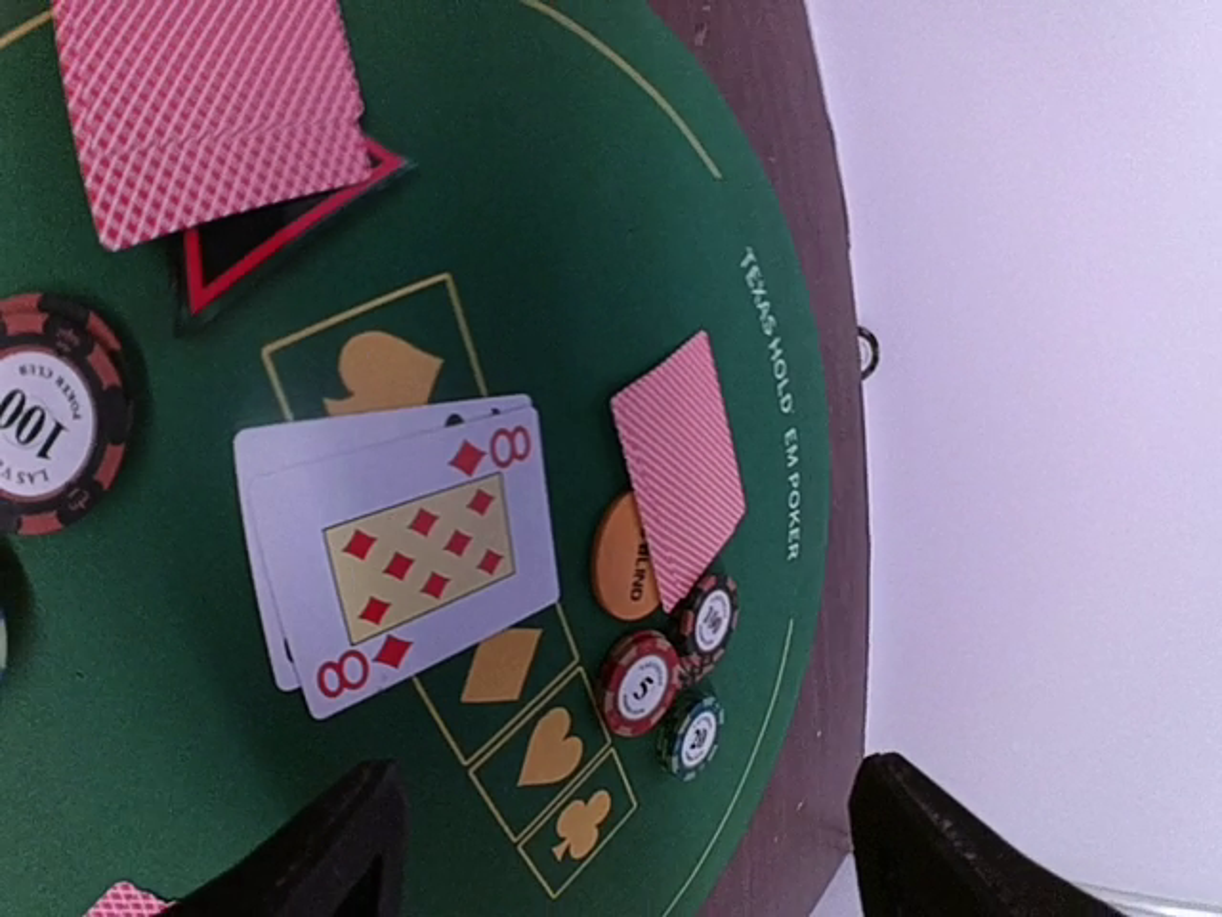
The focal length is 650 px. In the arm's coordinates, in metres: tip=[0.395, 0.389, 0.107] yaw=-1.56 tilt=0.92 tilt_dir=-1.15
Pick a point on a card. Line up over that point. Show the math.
Card: pixel (409, 549)
Going straight down, the gripper lands at: (355, 654)
Gap right in the picture ≈ 0.019 m
Gap up in the picture ≈ 0.025 m
Picture right, in the arm's axes = (cos(yaw), sin(yaw)) = (cos(-1.56), sin(-1.56)) = (0.011, -1.000)
Picture up, in the arm's axes = (-sin(yaw), cos(yaw)) = (1.000, 0.011)
Move = gap right · picture right + gap up · picture up = 0.019 · (0.011, -1.000) + 0.025 · (1.000, 0.011) = (0.025, -0.019) m
Goal = tip + move = (0.395, 0.389) + (0.025, -0.019) = (0.420, 0.370) m
Length of the move = √(0.025² + (-0.019)²) = 0.031 m
Lined up to begin with (within 0.02 m)? 0.031 ≥ 0.02, so no
